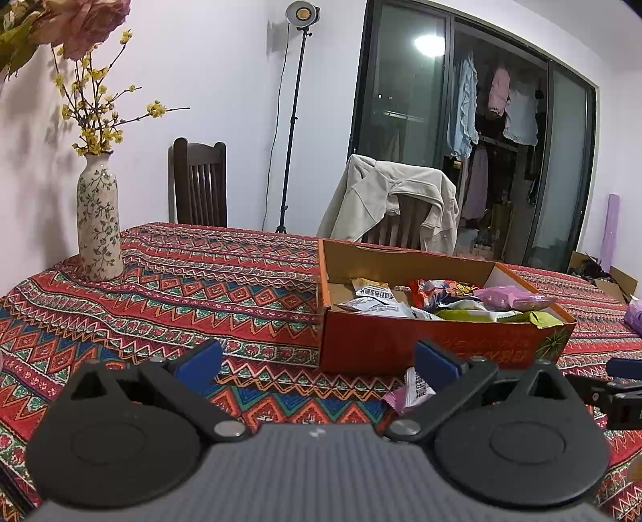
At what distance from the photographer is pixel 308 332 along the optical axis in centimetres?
34.4

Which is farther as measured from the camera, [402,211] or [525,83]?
[525,83]

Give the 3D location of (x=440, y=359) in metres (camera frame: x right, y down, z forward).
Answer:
(0.048, 0.036, 0.108)

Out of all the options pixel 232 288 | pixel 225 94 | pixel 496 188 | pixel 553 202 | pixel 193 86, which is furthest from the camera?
pixel 496 188

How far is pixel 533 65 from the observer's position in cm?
178.0

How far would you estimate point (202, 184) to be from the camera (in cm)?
96.1

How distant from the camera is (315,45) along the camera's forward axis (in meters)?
1.562

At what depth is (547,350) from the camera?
28.2cm

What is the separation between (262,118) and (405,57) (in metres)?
1.197

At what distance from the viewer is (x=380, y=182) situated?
1.211m

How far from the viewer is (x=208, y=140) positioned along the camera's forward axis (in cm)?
99.8

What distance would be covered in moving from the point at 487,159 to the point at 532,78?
1220 mm

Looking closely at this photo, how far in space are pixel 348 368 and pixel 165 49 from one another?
85.3 cm

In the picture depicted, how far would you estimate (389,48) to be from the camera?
1722 mm

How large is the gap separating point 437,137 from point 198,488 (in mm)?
2285

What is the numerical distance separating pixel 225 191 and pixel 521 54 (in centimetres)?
275.8

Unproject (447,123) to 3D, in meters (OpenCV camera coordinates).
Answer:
(0.944, -1.057, 1.880)

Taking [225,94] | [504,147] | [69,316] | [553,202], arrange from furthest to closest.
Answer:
[504,147] → [553,202] → [225,94] → [69,316]

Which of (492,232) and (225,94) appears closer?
(225,94)

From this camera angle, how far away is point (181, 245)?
1.878ft

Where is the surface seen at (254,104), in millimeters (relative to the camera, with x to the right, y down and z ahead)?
(-340, -868, 1414)

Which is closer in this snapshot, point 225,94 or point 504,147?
point 225,94

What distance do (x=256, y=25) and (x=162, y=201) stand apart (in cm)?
116.7
